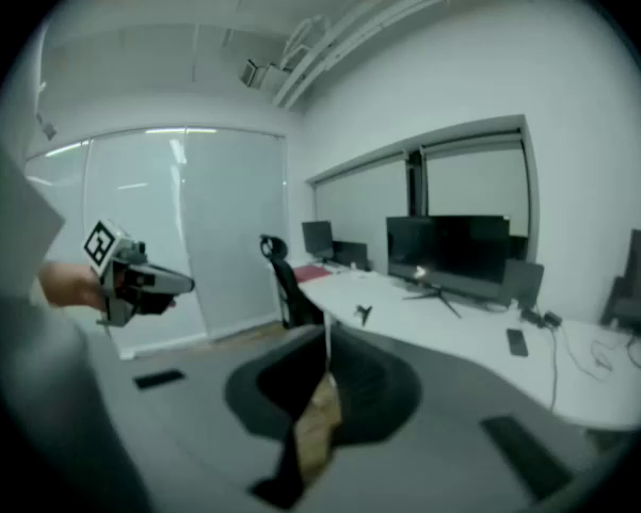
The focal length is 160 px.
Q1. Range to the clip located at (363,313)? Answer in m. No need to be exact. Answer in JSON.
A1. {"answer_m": 0.7}

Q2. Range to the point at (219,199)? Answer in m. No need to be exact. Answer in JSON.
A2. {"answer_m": 1.6}

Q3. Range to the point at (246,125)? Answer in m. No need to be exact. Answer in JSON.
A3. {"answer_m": 1.5}

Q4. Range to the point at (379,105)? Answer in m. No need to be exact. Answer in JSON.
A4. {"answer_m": 1.0}

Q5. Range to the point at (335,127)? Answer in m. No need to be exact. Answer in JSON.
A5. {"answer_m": 1.4}

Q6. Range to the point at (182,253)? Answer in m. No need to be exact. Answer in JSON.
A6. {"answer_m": 1.4}

